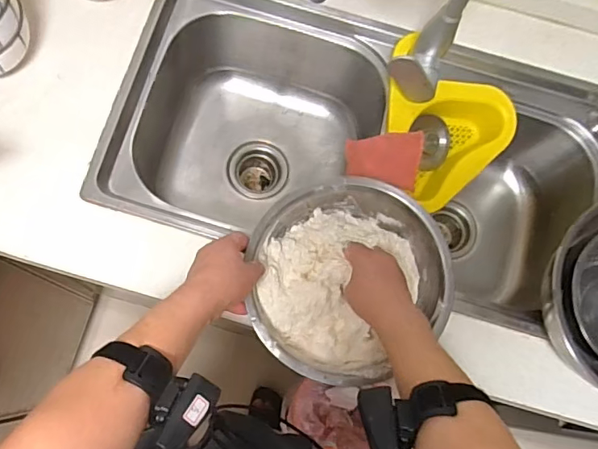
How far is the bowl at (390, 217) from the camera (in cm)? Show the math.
Edges: (349, 176), (349, 386)
Actual size: about 25.8 cm
Size in pixels = 386 - 176 = 210 px
Focal length: about 490 px
Distance from the camera = focal length * actual size / size in pixels = 490 * 25.8 / 210 = 60.2 cm
